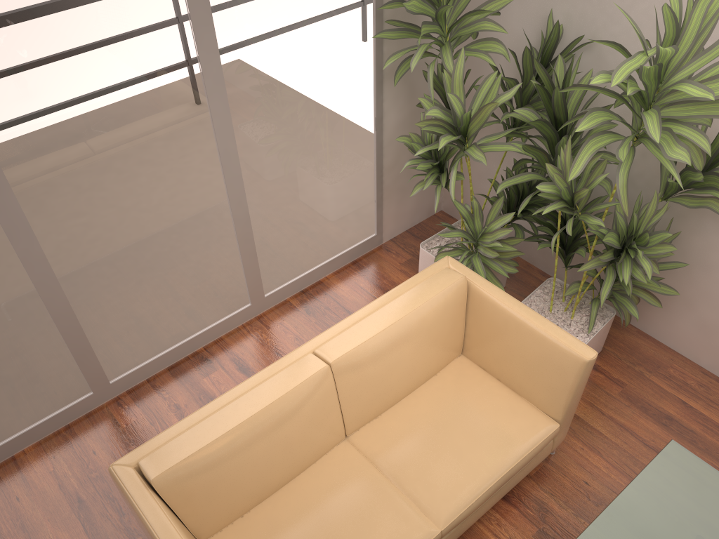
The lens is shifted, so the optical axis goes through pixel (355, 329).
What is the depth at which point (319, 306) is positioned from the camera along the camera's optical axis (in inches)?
154

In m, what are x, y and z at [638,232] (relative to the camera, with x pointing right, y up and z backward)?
(1.21, 0.41, -2.64)

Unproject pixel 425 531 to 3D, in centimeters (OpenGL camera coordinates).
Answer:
(28, -79, -243)

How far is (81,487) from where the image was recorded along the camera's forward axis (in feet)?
10.1

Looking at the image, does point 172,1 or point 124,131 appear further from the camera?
point 124,131

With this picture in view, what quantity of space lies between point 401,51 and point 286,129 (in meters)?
0.69

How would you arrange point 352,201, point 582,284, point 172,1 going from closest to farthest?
point 172,1, point 582,284, point 352,201

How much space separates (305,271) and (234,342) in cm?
64

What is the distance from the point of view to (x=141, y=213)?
2.93m

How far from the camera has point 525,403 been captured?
9.35 ft

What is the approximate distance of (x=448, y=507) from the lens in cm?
250

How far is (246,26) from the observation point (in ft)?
9.04

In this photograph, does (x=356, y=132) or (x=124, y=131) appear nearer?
(x=124, y=131)

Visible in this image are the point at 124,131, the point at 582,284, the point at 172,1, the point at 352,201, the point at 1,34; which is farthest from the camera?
the point at 352,201

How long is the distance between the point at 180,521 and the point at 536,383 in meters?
1.61

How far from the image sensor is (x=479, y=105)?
283 cm

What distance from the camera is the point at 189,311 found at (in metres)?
3.48

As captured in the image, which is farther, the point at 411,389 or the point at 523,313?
the point at 411,389

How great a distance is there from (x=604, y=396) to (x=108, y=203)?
8.86 ft

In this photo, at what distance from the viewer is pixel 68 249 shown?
278cm

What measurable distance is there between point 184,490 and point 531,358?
1554 millimetres

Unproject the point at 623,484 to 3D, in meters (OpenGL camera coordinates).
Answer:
(1.30, -0.75, -3.00)

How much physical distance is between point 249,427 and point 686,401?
240 centimetres
